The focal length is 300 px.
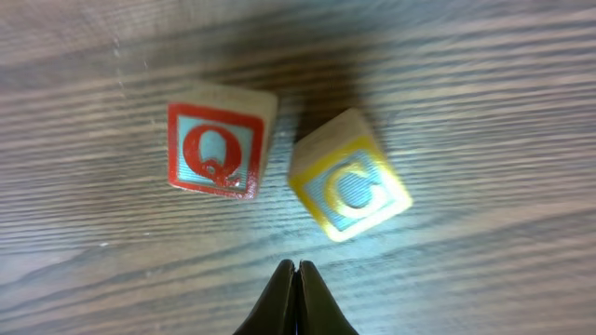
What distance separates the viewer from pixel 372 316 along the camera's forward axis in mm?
162

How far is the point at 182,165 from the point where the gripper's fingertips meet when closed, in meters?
0.050

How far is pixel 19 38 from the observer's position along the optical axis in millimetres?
113

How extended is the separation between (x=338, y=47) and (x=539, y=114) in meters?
0.079

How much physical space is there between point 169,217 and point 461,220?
0.134m

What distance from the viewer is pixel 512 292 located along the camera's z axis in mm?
148

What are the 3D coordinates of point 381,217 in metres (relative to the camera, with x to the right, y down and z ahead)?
(0.028, 0.017, 0.099)

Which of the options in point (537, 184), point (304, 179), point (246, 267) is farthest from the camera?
point (246, 267)

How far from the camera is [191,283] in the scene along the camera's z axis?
0.528ft

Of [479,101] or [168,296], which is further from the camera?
[168,296]

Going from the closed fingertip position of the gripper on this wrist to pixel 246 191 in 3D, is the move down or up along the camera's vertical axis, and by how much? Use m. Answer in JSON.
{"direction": "up", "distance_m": 0.027}

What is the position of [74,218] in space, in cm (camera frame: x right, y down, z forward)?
(-10.9, 2.6, 14.8)

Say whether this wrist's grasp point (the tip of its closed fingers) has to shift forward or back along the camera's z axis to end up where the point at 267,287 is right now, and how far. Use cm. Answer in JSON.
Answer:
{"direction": "back", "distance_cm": 2.0}

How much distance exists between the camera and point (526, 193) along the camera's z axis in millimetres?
125

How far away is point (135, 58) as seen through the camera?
113 mm

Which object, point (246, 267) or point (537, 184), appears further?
point (246, 267)

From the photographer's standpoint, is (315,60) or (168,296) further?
(168,296)

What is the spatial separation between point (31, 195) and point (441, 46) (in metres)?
0.191

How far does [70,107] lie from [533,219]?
20.2 centimetres

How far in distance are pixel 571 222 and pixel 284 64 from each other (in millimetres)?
139

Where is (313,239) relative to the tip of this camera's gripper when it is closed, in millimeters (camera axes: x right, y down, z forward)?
(9, 0, 48)

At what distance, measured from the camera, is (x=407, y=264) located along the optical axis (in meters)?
0.145

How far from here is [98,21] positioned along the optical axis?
4.28 inches

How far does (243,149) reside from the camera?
0.093 m

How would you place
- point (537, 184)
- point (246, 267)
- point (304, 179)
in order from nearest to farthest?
point (304, 179)
point (537, 184)
point (246, 267)

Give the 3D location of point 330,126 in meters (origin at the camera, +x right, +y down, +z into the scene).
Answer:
(0.013, -0.015, 0.114)

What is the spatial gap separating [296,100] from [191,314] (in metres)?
0.137
